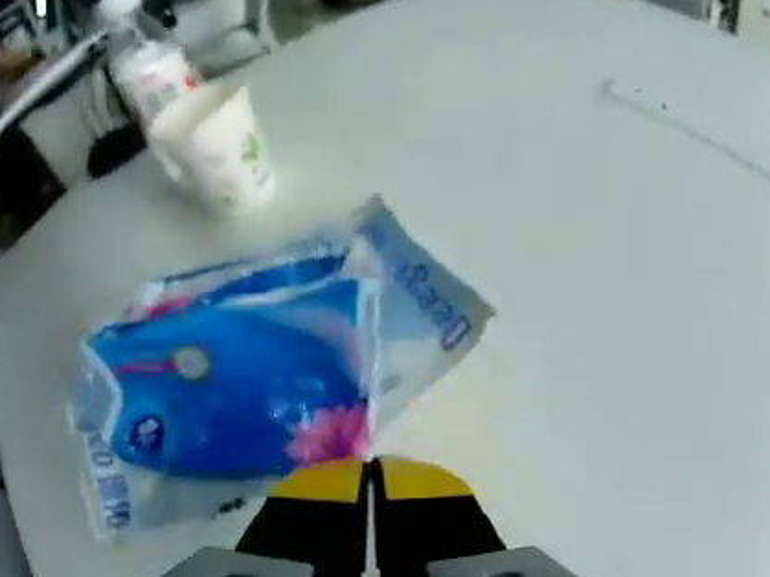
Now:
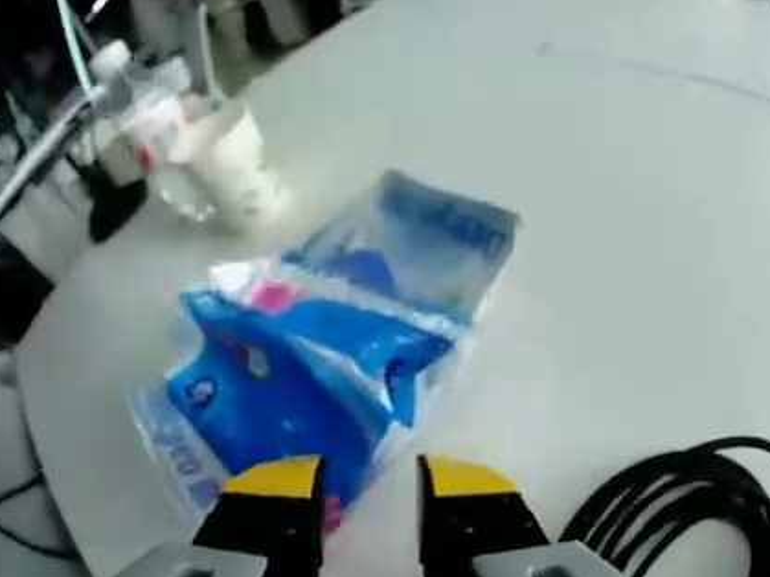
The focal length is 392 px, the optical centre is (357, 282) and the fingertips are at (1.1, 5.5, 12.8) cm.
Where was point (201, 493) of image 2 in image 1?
[108, 486]
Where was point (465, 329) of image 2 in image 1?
[401, 412]
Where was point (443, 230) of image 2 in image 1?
[410, 295]
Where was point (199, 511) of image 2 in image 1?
[102, 501]
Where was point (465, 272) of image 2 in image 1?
[417, 354]
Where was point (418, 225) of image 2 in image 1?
[387, 275]
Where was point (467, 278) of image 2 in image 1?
[417, 362]
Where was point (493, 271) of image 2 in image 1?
[446, 364]
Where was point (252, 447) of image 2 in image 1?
[172, 452]
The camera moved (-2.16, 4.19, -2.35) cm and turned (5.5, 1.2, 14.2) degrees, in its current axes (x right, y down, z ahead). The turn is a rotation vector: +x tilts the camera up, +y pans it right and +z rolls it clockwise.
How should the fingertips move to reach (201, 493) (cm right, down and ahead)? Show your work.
Match in image 1: (108, 486)
Lens distortion: too large to triangulate
Estimated depth ~ 15.0 cm
Right of the camera ~ -7.2 cm
Down from the camera ~ 9.7 cm
From the fingertips = (right, down, depth) - fingertips = (-7.2, 9.7, 15.0) - (1.1, 5.5, 12.8) = (-8.3, 4.2, 2.2) cm
Between the fingers? no
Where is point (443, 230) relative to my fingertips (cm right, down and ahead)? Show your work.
Match in image 1: (410, 295)
Lens distortion: small
Corrected for the turn = (410, 295) rotated by (-5.5, -1.2, -14.2) degrees = (408, 320)
Disparity in y = 320 - 230 = 90 px
Pixels from centre = 320 - 282 = 38 px
Depth = (focal length * move down - pixels from centre * move ahead) / disparity = (392 * 4.19 - 38 * (-2.35)) / 90 = (1642.48 - (-89.3)) / 90 = 1731.78 / 90 = 19.2 cm
Right of the camera = (x - centre x) * depth / focal length = (443 - 357) * 19.2 / 392 = 4.2 cm
Down from the camera = (y - centre y) * depth / focal length = (230 - 282) * 19.2 / 392 = -2.5 cm
From the fingertips = (right, down, depth) - fingertips = (4.2, -2.5, 19.2) - (1.1, 5.5, 12.8) = (3.1, -8.0, 6.4) cm
Between the fingers? no
